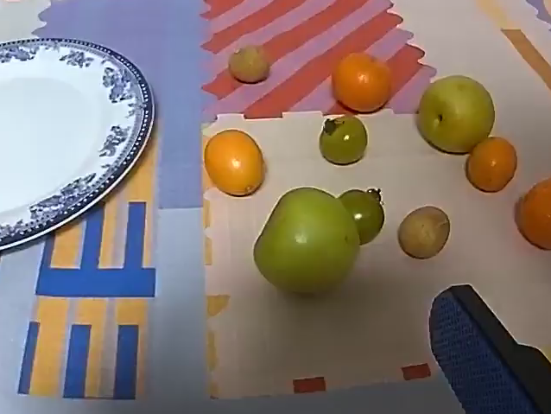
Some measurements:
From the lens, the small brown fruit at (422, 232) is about 25.2 cm away.
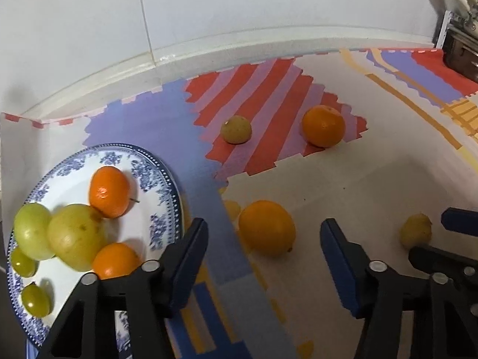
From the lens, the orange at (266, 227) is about 13.1 cm away.
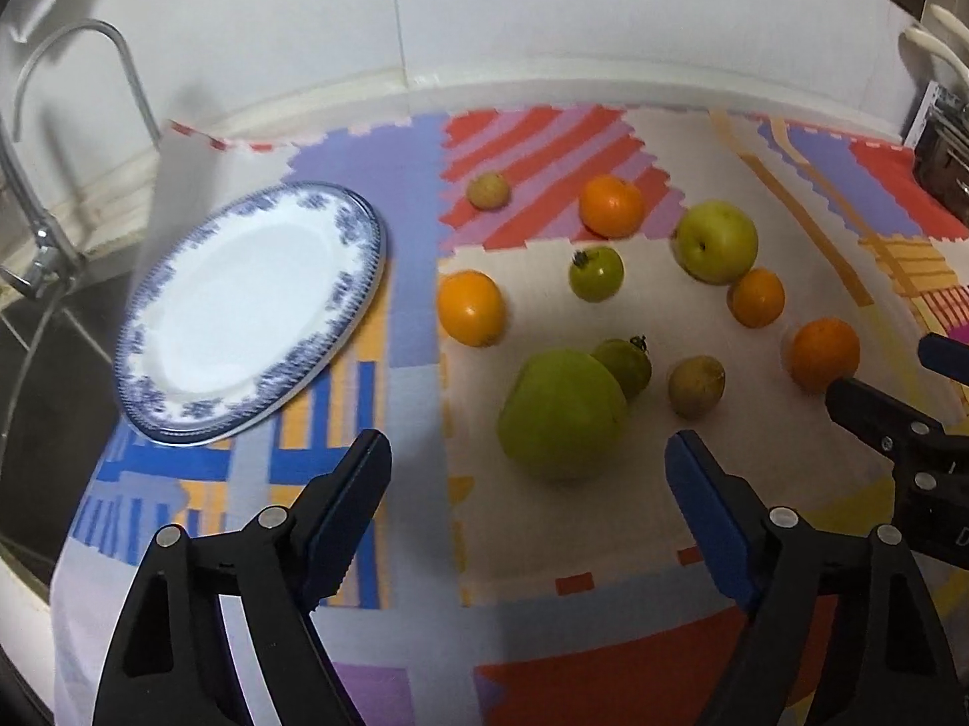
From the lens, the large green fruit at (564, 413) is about 13.6 cm away.
